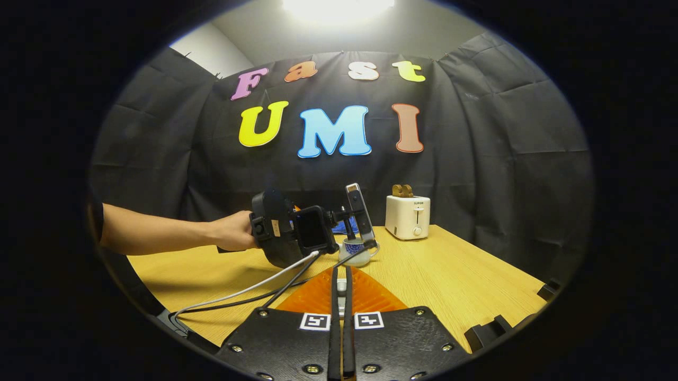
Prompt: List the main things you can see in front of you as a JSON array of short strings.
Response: ["white toaster", "bread in the toaster", "wooden table", "hand holding a black device", "cables", "colourful letters", "black curtain", "ceiling light"]

Prompt: So how far away from us is the spot at 394,87 in this picture? Round it.
Response: 75 cm, roughly.

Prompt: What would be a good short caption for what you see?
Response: Fisheye view of a tabletop robotics setup

Prompt: Let me know whether the toaster seen at 408,217 is farther from the camera than 40 cm. Reply YES or NO.
Response: YES.

Prompt: distance between the spot at 304,83 and the toaster seen at 408,217? Round it.
Response: They're about 97 cm apart.

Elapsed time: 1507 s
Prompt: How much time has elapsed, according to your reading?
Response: 1507 s

Prompt: distance the spot at 391,242 and the spot at 394,87
Round it.
Response: Close to 92 cm.

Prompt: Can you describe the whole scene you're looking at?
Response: I'm looking through a round fisheye view at a light wooden table surrounded by black curtains, with a white toaster holding bread on it. An arm reaches in from the left holding a black device with cables attached. Colourful letters reading "Fast UMI" hang on the curtain at the back.

